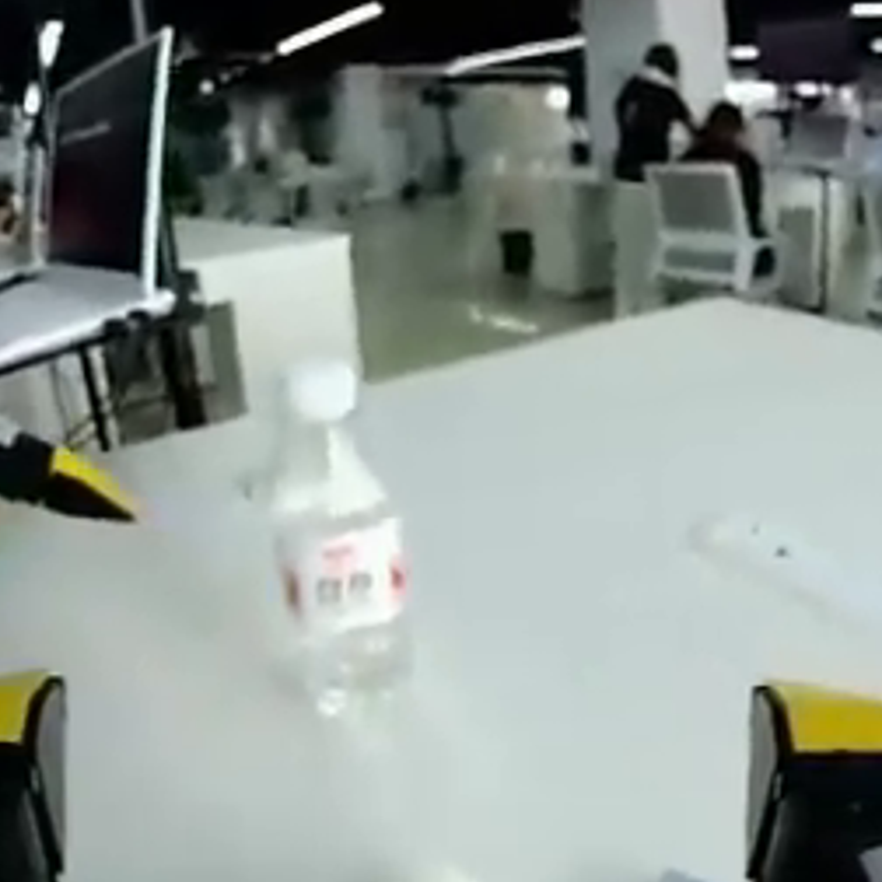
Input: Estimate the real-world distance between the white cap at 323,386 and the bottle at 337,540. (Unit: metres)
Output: 0.064 m
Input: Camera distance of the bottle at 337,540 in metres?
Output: 0.301 m
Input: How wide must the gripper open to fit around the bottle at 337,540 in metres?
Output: 0.052 m
